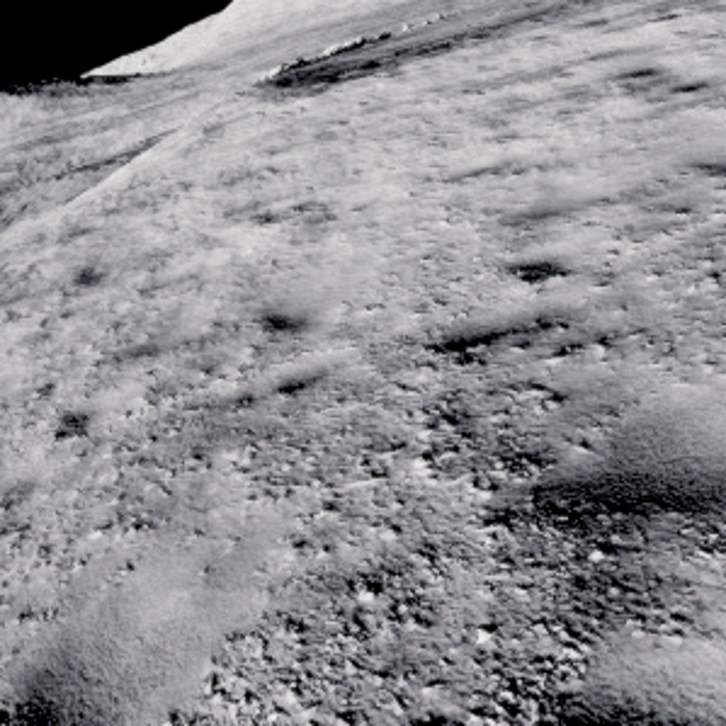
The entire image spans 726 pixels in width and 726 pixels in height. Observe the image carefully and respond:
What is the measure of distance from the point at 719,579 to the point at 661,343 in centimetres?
177

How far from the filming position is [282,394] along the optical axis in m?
5.83

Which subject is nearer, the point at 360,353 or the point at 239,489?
the point at 239,489

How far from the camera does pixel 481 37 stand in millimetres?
16395

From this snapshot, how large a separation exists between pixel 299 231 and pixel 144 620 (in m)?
6.24

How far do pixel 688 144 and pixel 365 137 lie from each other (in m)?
6.52

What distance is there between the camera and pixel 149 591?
13.8ft

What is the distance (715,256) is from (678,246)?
0.41m

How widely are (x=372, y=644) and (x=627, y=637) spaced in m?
0.97

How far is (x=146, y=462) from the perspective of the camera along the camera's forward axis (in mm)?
5725

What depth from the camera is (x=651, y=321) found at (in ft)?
14.6

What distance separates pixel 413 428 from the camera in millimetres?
4530

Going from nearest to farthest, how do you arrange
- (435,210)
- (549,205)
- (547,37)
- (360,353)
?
(360,353) → (549,205) → (435,210) → (547,37)

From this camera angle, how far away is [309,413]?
532 centimetres

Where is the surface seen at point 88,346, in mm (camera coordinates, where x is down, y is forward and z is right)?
(-274, 8975, -2975)

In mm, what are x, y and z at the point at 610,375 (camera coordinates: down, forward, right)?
(45, 4129, 1327)

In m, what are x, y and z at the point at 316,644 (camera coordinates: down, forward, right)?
(1.04, 3.30, -0.16)

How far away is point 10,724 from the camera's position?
3793 mm

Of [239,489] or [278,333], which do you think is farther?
[278,333]

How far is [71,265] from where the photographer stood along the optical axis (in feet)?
43.3

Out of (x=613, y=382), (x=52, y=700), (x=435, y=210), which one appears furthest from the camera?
(x=435, y=210)

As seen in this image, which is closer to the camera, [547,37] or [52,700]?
[52,700]

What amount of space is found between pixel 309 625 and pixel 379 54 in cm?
2266
